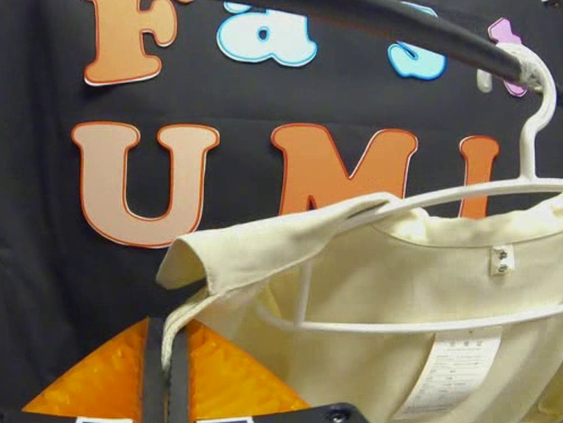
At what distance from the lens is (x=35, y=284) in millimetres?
728

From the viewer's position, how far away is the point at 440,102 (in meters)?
0.892

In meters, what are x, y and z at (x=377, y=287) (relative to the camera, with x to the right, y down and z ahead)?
(0.067, 0.058, 0.234)

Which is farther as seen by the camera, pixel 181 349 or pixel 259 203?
pixel 259 203

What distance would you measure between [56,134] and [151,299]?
49.5 centimetres

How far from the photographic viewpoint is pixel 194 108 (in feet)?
2.358

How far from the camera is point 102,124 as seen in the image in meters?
0.682

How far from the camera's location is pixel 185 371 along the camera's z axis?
0.102 m

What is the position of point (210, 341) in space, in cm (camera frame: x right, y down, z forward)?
(-2.3, 5.5, 12.5)

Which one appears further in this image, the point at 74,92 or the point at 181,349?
the point at 74,92

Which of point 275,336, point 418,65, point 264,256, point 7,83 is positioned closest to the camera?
point 264,256

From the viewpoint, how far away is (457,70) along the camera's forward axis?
905mm

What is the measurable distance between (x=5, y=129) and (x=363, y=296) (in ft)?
2.821

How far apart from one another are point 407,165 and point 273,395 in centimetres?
85.3

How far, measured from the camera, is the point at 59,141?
2.249ft

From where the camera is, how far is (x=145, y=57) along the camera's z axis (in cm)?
68.0

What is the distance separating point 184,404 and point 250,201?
689mm
